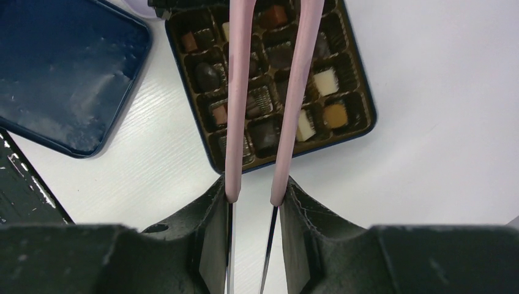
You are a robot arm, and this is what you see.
From the camera's view, which way should the gripper move to get away from the blue lid: left or right? Right
For the blue lid to be kept by the crop, which half of the frame should be trimmed off, right or left? Right
